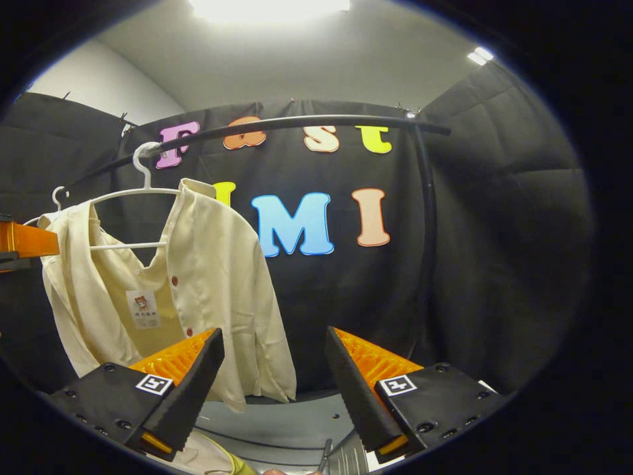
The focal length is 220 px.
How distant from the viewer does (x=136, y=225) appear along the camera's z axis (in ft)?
2.482

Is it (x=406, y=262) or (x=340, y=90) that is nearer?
(x=406, y=262)

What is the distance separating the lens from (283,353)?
0.419 metres

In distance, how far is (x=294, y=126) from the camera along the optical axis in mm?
251

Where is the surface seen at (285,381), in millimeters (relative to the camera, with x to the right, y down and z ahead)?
(-59, 423, 422)

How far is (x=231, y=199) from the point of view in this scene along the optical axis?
0.878 m

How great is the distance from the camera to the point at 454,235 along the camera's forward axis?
2.654 ft

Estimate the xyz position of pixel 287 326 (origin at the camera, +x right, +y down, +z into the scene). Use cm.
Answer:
(-12.1, 47.7, 91.1)

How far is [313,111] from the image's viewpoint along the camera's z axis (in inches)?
39.22

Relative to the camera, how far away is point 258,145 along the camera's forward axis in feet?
3.012

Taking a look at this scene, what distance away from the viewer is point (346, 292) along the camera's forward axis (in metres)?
0.963

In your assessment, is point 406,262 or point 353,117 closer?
point 353,117

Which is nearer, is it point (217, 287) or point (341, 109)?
point (217, 287)

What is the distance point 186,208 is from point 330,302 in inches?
32.41

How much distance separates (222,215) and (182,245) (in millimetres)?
98

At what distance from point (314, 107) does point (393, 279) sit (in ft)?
3.732

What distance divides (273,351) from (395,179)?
40.42 inches

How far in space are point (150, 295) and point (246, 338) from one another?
0.687 ft

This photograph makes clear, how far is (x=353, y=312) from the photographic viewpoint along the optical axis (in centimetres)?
97.7

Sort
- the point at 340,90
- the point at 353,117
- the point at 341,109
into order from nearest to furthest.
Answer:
the point at 353,117
the point at 341,109
the point at 340,90

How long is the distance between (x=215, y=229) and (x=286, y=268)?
1.978ft

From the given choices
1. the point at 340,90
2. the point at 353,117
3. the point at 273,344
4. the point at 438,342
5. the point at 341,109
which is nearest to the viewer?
the point at 353,117

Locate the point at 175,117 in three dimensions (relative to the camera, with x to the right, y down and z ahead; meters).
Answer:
(-0.781, -0.832, 0.846)
